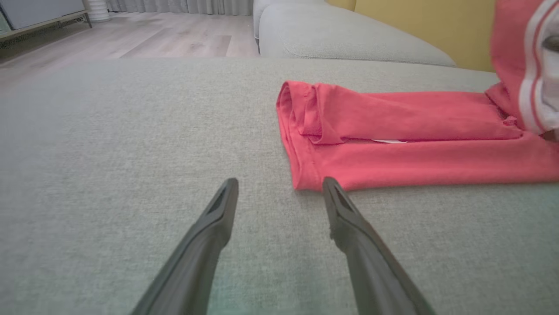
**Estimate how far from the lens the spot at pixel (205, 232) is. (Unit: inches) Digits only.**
2.9

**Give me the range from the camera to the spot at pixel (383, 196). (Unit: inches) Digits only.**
6.1

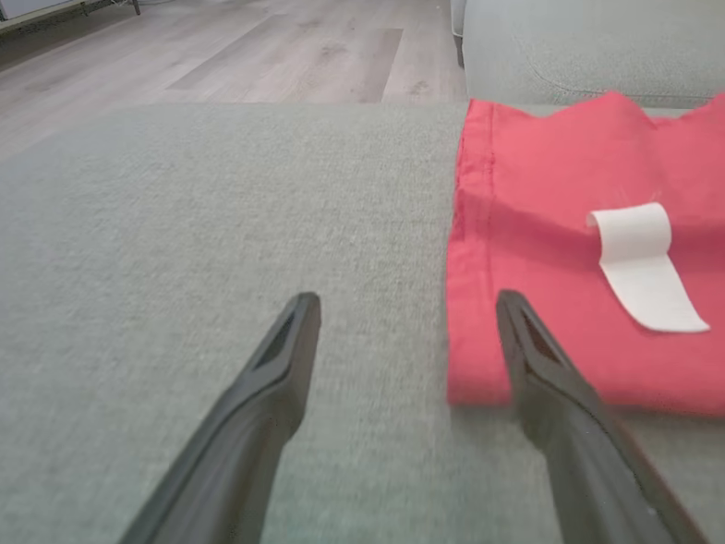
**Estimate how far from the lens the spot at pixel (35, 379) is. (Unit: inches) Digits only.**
6.5

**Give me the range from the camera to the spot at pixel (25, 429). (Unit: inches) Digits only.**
6.0

